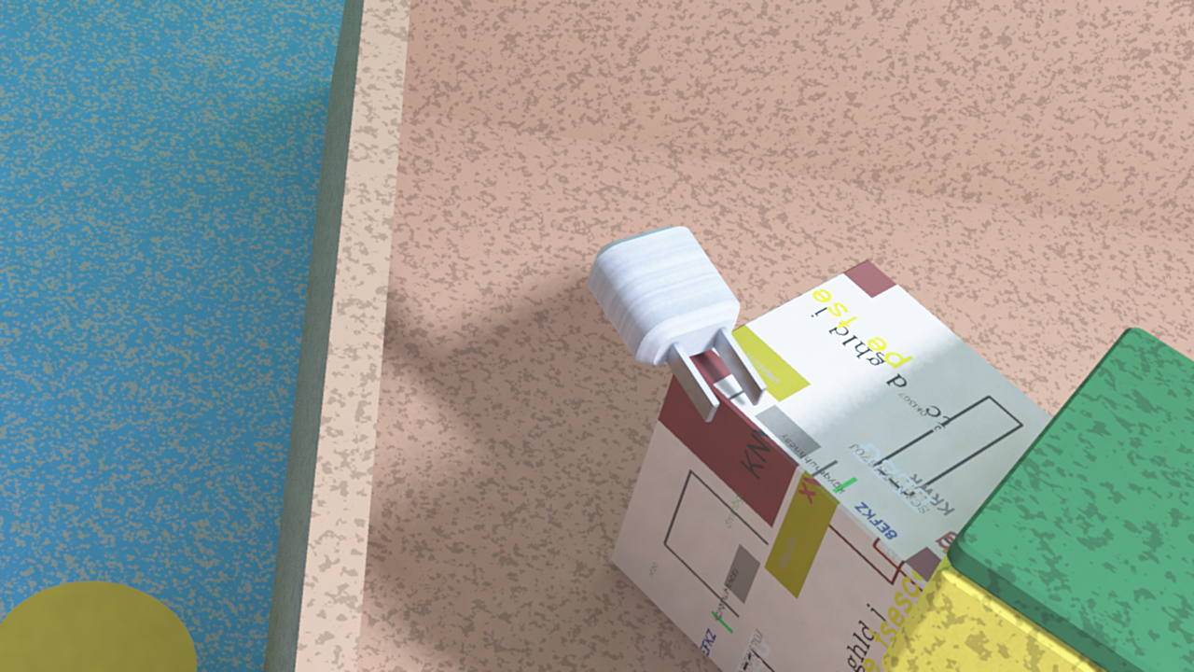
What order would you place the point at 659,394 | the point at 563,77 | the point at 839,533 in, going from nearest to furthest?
the point at 839,533 < the point at 659,394 < the point at 563,77

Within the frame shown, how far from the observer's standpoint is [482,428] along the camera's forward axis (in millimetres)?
608

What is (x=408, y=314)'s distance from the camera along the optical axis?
63.1cm

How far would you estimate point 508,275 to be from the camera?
2.131ft

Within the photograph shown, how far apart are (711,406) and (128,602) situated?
131 mm

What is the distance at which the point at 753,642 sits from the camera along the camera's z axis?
1.820 feet

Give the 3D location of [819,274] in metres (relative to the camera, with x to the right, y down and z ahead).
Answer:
(0.063, -0.017, 0.677)

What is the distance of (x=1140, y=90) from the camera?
685 mm

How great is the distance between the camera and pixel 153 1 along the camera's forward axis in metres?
0.705

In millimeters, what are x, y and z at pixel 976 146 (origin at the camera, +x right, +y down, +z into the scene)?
(111, -55, 699)

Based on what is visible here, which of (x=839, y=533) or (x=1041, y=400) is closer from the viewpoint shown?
(x=839, y=533)

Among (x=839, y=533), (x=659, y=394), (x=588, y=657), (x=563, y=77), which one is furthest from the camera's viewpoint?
(x=563, y=77)

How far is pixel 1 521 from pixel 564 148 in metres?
0.210

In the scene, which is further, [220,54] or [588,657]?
[220,54]

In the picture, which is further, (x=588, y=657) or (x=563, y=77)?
(x=563, y=77)

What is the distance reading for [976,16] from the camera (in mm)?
666

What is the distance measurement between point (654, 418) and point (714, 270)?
0.097 m

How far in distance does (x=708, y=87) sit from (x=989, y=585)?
281 millimetres

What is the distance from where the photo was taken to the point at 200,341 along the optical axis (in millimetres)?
612

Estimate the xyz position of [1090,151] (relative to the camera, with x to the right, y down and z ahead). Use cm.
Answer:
(14.4, -5.4, 70.1)

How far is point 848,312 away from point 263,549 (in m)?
0.149

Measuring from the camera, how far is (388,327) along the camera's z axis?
626 mm

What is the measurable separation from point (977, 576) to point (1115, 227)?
31.2cm
